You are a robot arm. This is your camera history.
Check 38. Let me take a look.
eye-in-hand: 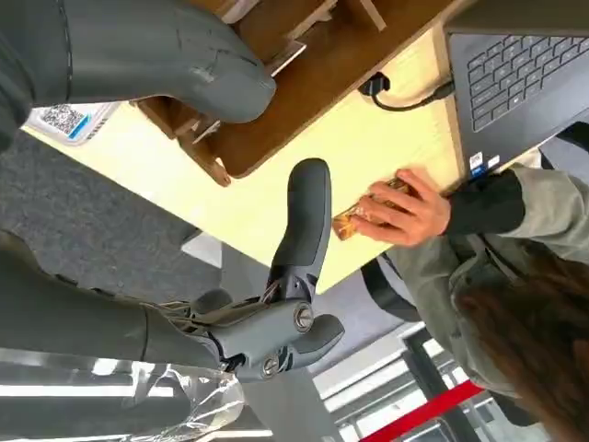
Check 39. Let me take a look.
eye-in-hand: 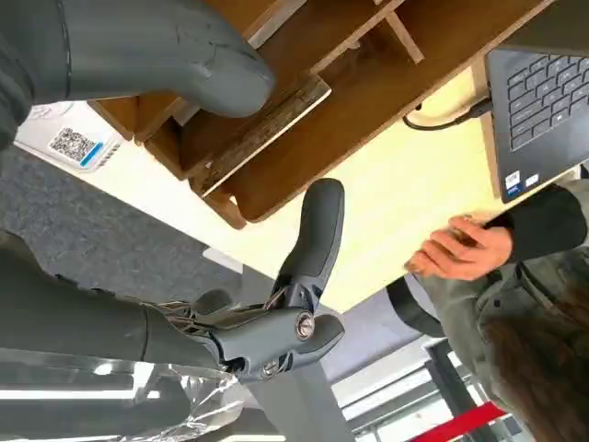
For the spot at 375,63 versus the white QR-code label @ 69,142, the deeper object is the white QR-code label @ 69,142.
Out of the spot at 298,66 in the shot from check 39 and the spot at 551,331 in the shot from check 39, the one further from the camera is the spot at 551,331 in the shot from check 39.
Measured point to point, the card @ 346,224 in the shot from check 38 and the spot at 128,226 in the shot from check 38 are 108 cm apart.
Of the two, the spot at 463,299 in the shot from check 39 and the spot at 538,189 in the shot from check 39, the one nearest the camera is the spot at 538,189 in the shot from check 39.
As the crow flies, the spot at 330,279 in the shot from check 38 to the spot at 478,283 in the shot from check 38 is 31 cm.
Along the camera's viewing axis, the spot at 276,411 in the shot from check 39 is 118 cm out.
